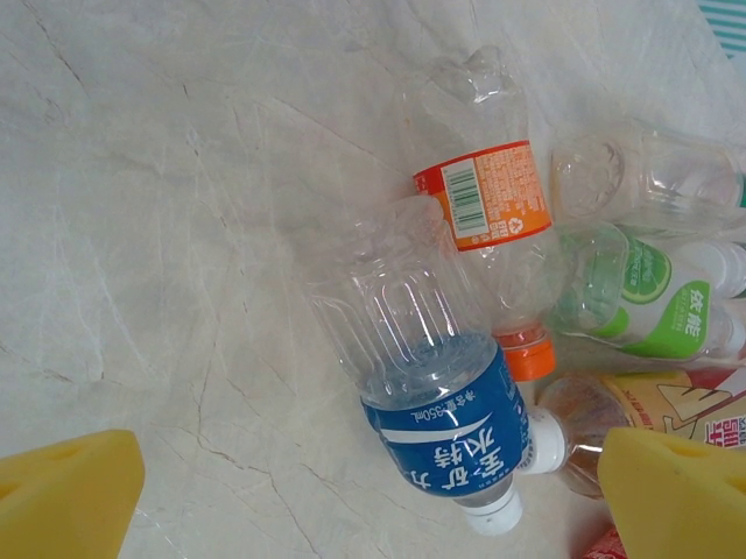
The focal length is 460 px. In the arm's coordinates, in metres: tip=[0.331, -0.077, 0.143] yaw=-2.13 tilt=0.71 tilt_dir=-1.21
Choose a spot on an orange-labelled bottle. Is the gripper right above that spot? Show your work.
Orange-labelled bottle: at (484, 198)
Where the gripper would land: (240, 383)
Gap right in the image ≈ 0.089 m
Gap up in the image ≈ 0.080 m
Image right, in the arm's axes = (cos(yaw), sin(yaw)) = (cos(-2.13), sin(-2.13)) = (-0.531, -0.848)
Image up, in the arm's axes = (-sin(yaw), cos(yaw)) = (0.848, -0.531)
Move = gap right × image right + gap up × image up = 0.089 × (-0.531, -0.848) + 0.080 × (0.848, -0.531) = (0.021, -0.118) m
New position = tip + move = (0.331, -0.077) + (0.021, -0.118) = (0.352, -0.195) m
Length of the move = √(0.021² + (-0.118)²) = 0.120 m
Lined up (within 0.02 m)? 0.120 ≥ 0.02, so no
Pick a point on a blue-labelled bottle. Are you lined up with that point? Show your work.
Blue-labelled bottle: at (449, 431)
Where the gripper would land: (240, 383)
Gap right in the image ≈ 0.068 m
Gap up in the image ≈ -0.016 m
Image right, in the arm's axes = (cos(yaw), sin(yaw)) = (cos(-2.13), sin(-2.13)) = (-0.531, -0.848)
Image up, in the arm's axes = (-sin(yaw), cos(yaw)) = (0.848, -0.531)
Move = gap right × image right + gap up × image up = 0.068 × (-0.531, -0.848) + (-0.016) × (0.848, -0.531) = (-0.050, -0.049) m
New position = tip + move = (0.331, -0.077) + (-0.050, -0.049) = (0.281, -0.126) m
Length of the move = √((-0.050)² + (-0.049)²) = 0.070 m
Lined up (within 0.02 m)? 0.070 ≥ 0.02, so no
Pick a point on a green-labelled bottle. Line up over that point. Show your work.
Green-labelled bottle: at (653, 303)
Where the gripper would land: (240, 383)
Gap right in the image ≈ 0.195 m
Gap up in the image ≈ 0.035 m
Image right, in the arm's axes = (cos(yaw), sin(yaw)) = (cos(-2.13), sin(-2.13)) = (-0.531, -0.848)
Image up, in the arm's axes = (-sin(yaw), cos(yaw)) = (0.848, -0.531)
Move = gap right × image right + gap up × image up = 0.195 × (-0.531, -0.848) + 0.035 × (0.848, -0.531) = (-0.074, -0.184) m
New position = tip + move = (0.331, -0.077) + (-0.074, -0.184) = (0.257, -0.261) m
Length of the move = √((-0.074)² + (-0.184)²) = 0.198 m
Lined up already (within 0.02 m)? 0.198 ≥ 0.02, so no
